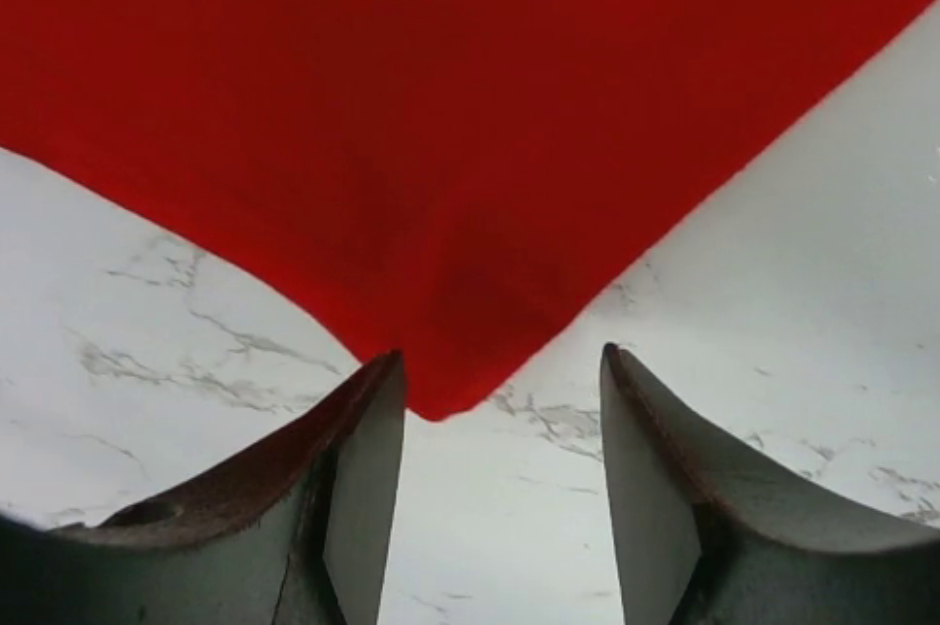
**Question:** Determine if the end effector, advanced 0.065 meters along its pointing direction, would still be short of the red cloth near <422, 55>.
**Answer:** nope

**Question:** The gripper needs to line up with the red cloth near <422, 55>; what side-to-side move does that take?
**Answer:** 0.013 meters to the left

